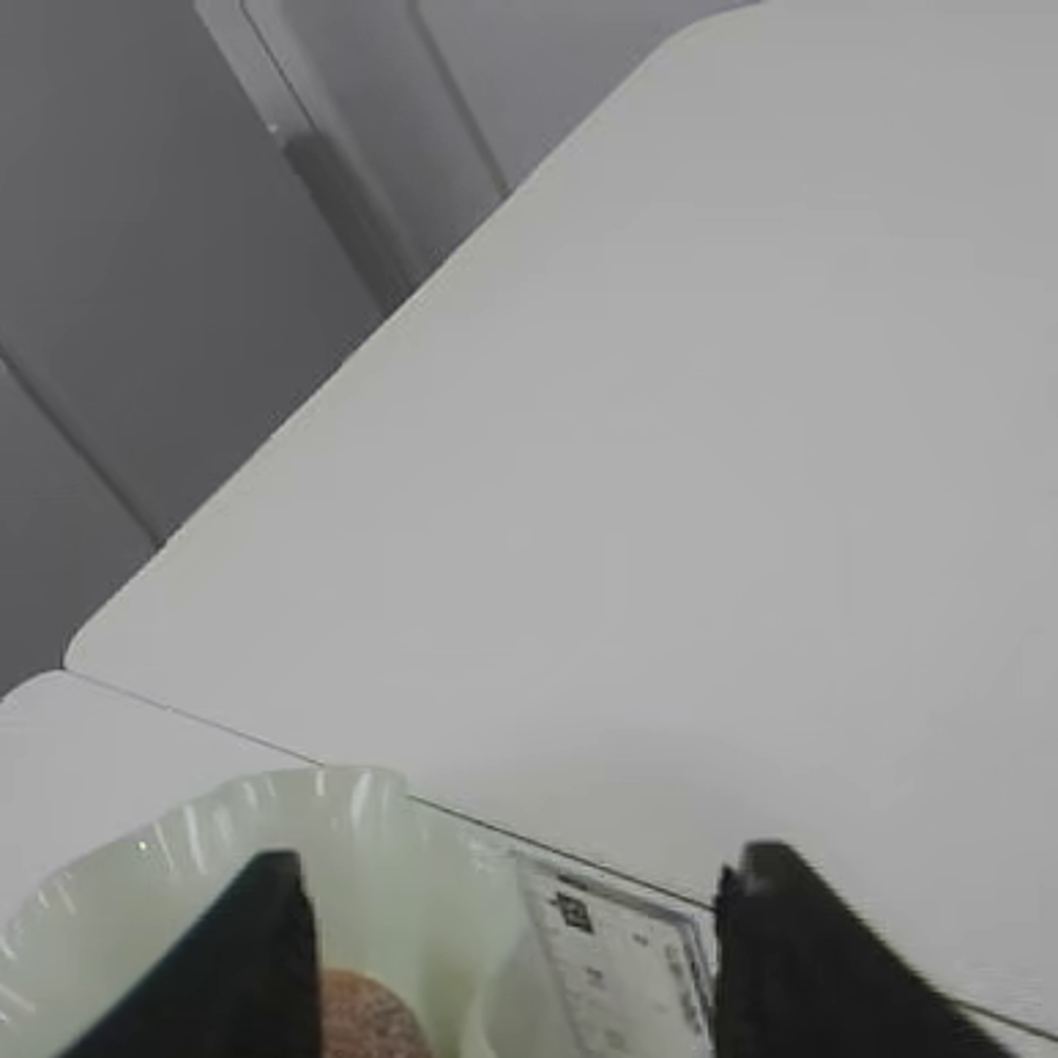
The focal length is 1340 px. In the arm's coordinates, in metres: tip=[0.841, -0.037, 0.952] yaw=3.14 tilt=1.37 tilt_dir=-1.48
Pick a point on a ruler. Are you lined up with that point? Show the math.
Ruler: pixel (632, 1018)
Going straight down, the gripper lands: below the picture
Offset right in the picture ≈ -0.006 m
Offset up in the picture ≈ 0.019 m
Picture right, in the arm's axes = (cos(yaw), sin(yaw)) = (cos(3.14), sin(3.14)) = (-1.000, 0.002)
Picture up, in the arm's axes = (-sin(yaw), cos(yaw)) = (-0.002, -1.000)
Move = offset right × picture right + offset up × picture up = -0.006 × (-1.000, 0.002) + 0.019 × (-0.002, -1.000) = (0.006, -0.019) m
New position = tip + move = (0.841, -0.037) + (0.006, -0.019) = (0.847, -0.056) m
Distance to move = √(0.006² + (-0.019)²) = 0.01992 m
Lined up (within 0.02 m)? 0.01992 < 0.02, so yes
